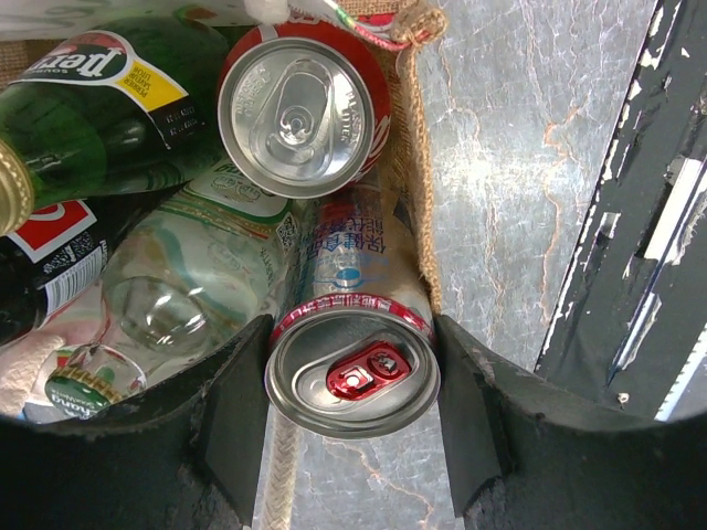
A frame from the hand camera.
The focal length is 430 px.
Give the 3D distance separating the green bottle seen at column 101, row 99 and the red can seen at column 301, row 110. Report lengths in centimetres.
5.9 cm.

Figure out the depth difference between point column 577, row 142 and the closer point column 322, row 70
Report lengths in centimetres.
12.4 cm.

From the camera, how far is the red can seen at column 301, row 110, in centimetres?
14.3 cm.

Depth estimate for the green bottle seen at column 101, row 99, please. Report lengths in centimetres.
12.6 cm.

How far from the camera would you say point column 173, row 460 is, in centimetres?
6.3 cm.

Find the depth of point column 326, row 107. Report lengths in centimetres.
14.2 cm.

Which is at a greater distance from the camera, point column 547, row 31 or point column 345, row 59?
Point column 547, row 31.

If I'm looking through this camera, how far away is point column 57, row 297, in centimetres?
15.2 cm.

